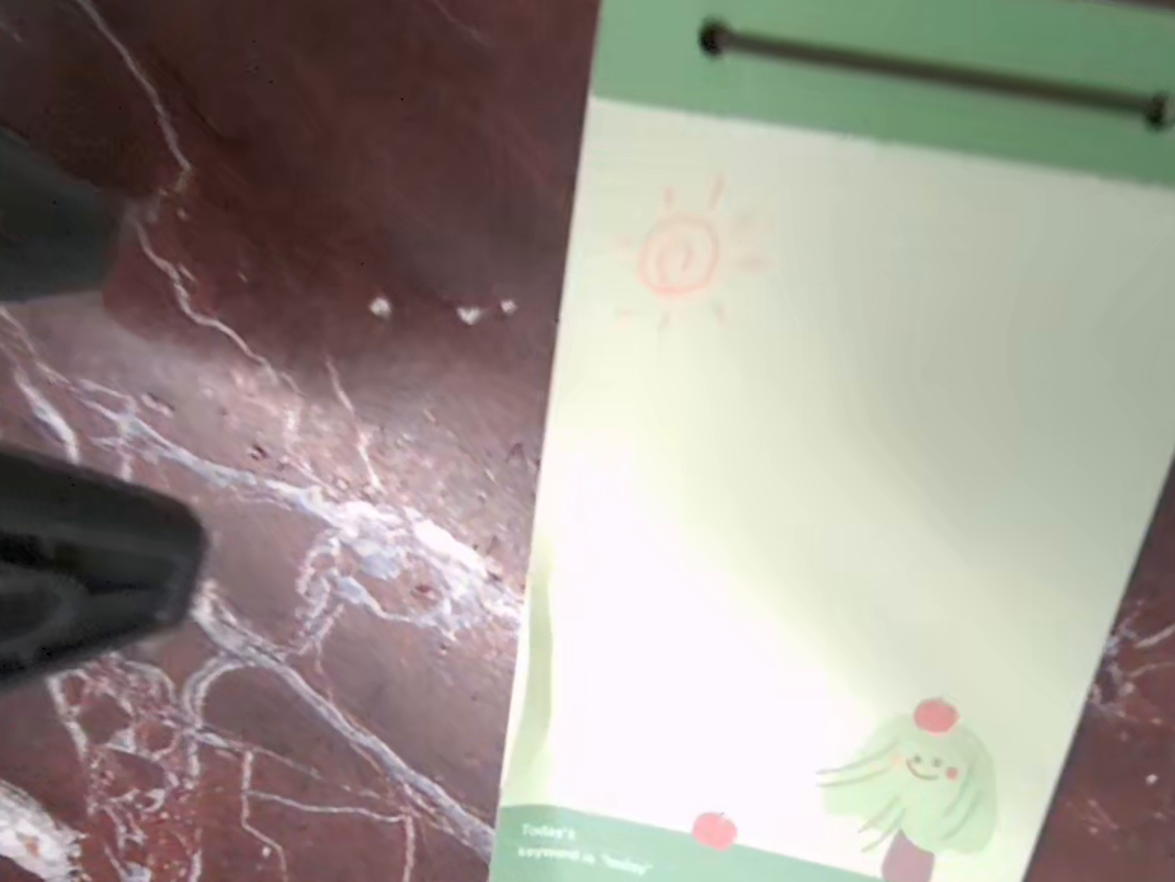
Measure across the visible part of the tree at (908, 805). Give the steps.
Real span: about 2.5 cm
Endpoints: (867, 839), (984, 744)
Span in pixels = sqrt((984 - 867)^2 + (839 - 744)^2) = 151 px
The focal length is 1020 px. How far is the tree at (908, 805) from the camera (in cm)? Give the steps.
Distance from the camera = focal length * real span / span in pixels = 1020 * 2.5 / 151 = 16.9 cm
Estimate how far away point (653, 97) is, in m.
0.141
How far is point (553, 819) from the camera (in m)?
0.184
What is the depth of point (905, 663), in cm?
16.6
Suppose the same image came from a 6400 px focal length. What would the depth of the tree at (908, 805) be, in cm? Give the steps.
Distance from the camera = focal length * real span / span in pixels = 6400 * 2.5 / 151 = 106.0 cm
